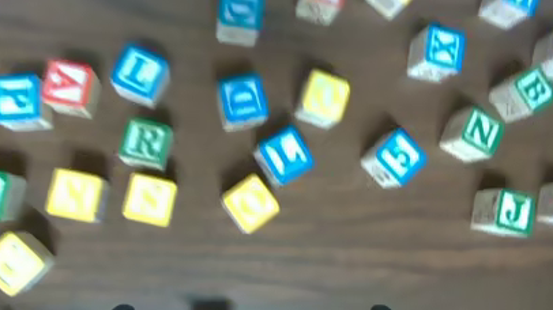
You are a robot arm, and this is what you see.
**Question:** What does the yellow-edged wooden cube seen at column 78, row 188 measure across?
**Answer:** 1.4 inches

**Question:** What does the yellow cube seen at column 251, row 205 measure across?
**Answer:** 1.3 inches

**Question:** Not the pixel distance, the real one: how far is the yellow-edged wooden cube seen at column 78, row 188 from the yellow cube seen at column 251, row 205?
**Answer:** 4.6 inches

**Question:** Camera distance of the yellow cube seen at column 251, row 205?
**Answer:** 12.1 inches

